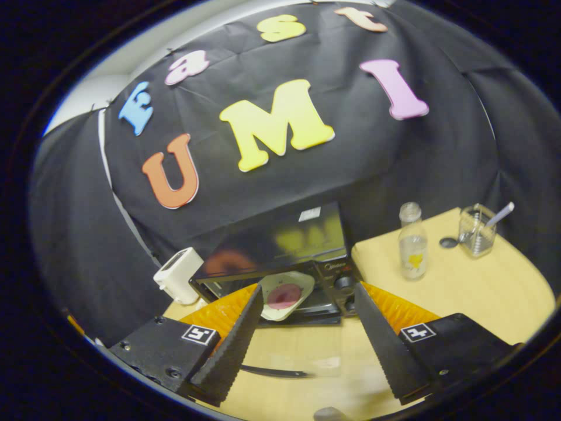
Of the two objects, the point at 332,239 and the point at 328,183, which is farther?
the point at 328,183

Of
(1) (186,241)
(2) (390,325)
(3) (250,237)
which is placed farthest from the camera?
(1) (186,241)

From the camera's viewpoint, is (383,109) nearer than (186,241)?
Yes

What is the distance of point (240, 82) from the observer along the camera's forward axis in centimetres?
54.1

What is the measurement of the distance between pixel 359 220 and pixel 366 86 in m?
0.552

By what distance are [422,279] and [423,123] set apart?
0.579 m

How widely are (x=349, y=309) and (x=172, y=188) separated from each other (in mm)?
813

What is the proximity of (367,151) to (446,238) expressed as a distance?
398 mm

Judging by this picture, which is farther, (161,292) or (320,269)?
(161,292)

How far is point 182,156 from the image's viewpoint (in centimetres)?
67.2

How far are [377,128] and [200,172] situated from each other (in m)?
0.671

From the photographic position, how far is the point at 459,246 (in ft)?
0.990

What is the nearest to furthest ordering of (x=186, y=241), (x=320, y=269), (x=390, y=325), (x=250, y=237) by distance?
1. (x=390, y=325)
2. (x=320, y=269)
3. (x=250, y=237)
4. (x=186, y=241)

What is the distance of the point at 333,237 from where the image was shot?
29.0 centimetres

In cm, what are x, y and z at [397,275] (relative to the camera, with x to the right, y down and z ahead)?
(26.5, 17.2, 34.6)

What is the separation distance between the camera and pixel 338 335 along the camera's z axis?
26.6 centimetres

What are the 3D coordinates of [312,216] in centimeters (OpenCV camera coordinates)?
(7.2, 1.6, 41.4)

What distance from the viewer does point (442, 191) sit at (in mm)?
501

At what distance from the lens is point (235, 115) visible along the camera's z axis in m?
0.594

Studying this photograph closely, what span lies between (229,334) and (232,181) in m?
0.647

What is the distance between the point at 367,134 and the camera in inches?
20.37

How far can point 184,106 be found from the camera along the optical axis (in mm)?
603

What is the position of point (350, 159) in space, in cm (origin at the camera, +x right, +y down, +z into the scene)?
(22.4, -19.0, 56.1)
